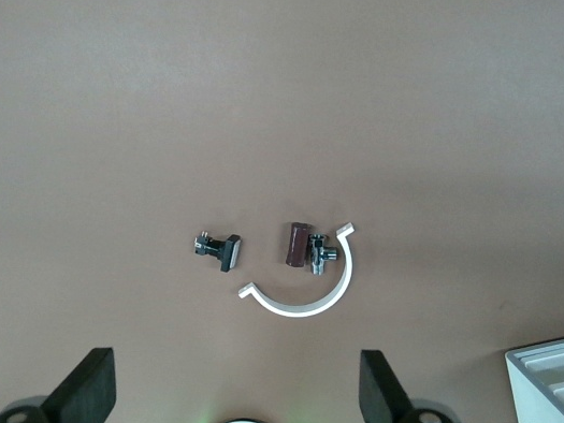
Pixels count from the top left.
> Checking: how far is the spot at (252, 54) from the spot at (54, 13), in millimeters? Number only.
277
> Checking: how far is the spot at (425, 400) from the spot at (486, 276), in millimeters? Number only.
227
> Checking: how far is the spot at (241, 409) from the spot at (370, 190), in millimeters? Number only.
423
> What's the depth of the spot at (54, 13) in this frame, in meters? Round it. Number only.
0.55
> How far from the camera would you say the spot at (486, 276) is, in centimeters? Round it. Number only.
64
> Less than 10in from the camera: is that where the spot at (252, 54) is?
no
